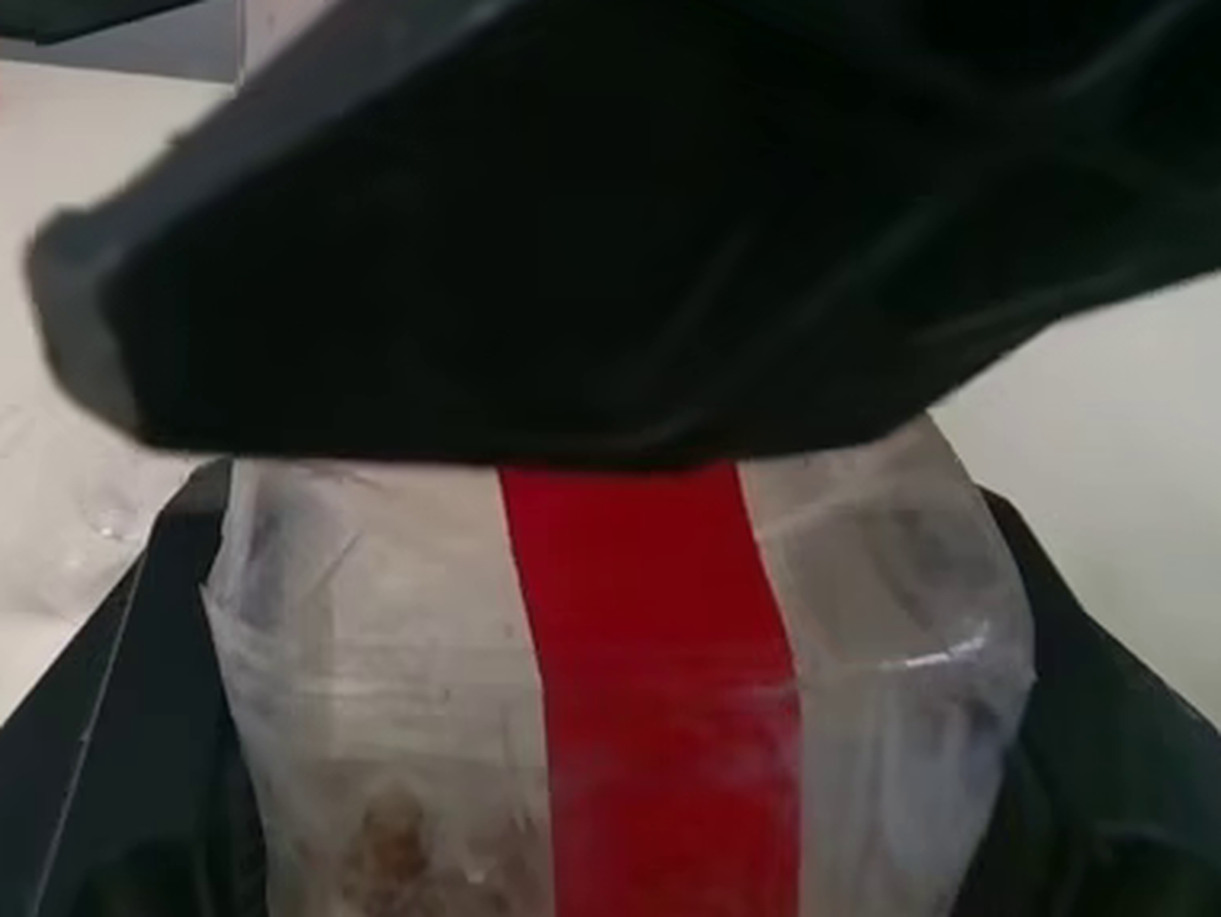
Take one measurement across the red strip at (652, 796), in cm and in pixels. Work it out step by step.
True span ≈ 1.2 cm
Edge pixels: (552, 807), (800, 781)
Apparent span = √((800 - 552)² + (807 - 781)²) = 249 px
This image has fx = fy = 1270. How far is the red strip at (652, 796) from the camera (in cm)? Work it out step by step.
Depth = focal length × true span / apparent span = 1270 × 1.2 / 249 = 6.1 cm
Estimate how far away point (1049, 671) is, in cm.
6.3
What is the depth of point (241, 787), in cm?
6.1
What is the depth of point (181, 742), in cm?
6.1
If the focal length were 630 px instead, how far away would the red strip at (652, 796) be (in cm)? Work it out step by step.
Depth = focal length × true span / apparent span = 630 × 1.2 / 249 = 3.0 cm
